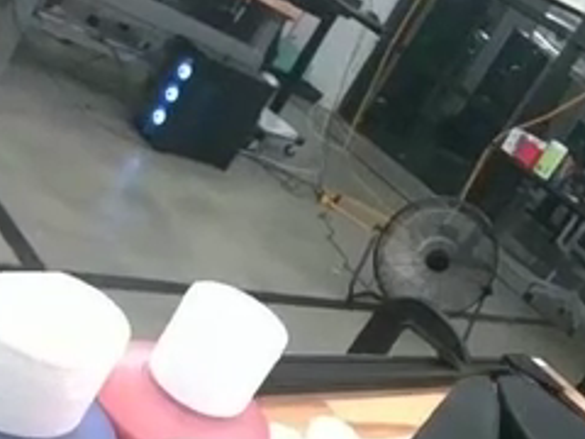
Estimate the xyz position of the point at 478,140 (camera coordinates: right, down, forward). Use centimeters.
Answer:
(116.3, -49.6, 484.2)

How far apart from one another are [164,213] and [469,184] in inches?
87.78

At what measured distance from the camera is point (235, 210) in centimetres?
373.4

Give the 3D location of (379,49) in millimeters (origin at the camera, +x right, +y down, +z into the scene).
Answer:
(579, -1106, 5218)

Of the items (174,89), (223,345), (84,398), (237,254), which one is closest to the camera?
(84,398)

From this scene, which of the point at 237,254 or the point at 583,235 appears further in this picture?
the point at 583,235

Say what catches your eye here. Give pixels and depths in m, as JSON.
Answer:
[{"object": "bottles", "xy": [42, 425], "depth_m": 0.155}]

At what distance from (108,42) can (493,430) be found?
4.05 m

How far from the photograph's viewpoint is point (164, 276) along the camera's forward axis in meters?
2.77

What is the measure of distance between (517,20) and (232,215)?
2.36m

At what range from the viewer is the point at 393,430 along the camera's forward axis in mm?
569

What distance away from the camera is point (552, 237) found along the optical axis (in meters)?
4.49

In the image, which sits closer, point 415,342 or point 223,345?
point 223,345

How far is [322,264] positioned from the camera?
3.71m

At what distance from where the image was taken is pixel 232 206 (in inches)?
148.94

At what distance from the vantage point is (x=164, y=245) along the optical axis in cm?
299.4

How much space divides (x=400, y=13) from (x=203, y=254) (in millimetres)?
2744

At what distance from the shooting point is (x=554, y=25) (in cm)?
467.1
